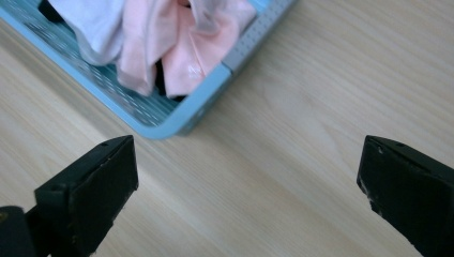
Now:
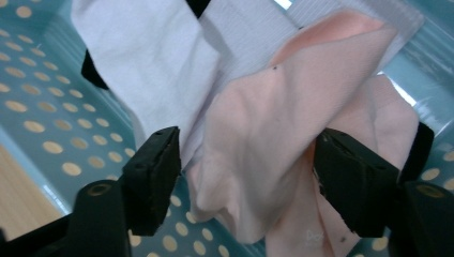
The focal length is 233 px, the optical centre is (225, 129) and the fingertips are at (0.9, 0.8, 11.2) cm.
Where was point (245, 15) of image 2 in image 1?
out of view
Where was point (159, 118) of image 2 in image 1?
[94, 26]
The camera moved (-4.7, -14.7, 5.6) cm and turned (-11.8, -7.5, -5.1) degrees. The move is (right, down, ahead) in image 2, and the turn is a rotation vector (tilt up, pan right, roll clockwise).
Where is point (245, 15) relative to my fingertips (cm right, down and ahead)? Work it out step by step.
Same point in image 1: out of view, so can't triangulate
Depth: about 14.4 cm
Right of the camera = (x - centre x) * depth / focal length = (245 - 225) * 14.4 / 233 = 1.2 cm
Down from the camera = (y - centre y) * depth / focal length = (15 - 129) * 14.4 / 233 = -7.0 cm
From the fingertips = (right, down, depth) - fingertips = (1.2, -7.0, 14.4) - (0.9, 0.8, 11.2) = (0.3, -7.8, 3.2) cm
If I closed now, would that point be between the fingertips? no
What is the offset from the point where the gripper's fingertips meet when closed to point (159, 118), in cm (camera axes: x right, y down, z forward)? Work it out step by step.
Same point in image 1: (94, 26)
Lens distortion: small
With the camera's turn undone = (94, 26) rotated by (11.8, 7.5, 5.1) degrees = (130, -40)
Parallax in y = -40 - 118 = -158 px
Pixels from centre = -40 - 129 = -169 px
Depth = (focal length * move down - pixels from centre * move ahead) / parallax = (233 * (-14.7) - (-169) * 5.6) / (-158) = (-3425.1 - (-946.4)) / (-158) = -2478.7 / (-158) = 15.7 cm
Right of the camera = (x - centre x) * depth / focal length = (159 - 225) * 15.7 / 233 = -4.4 cm
Down from the camera = (y - centre y) * depth / focal length = (118 - 129) * 15.7 / 233 = -0.7 cm
From the fingertips = (right, down, depth) - fingertips = (-4.4, -0.7, 15.7) - (0.9, 0.8, 11.2) = (-5.3, -1.5, 4.5) cm
If I closed now, would that point be between the fingertips? no
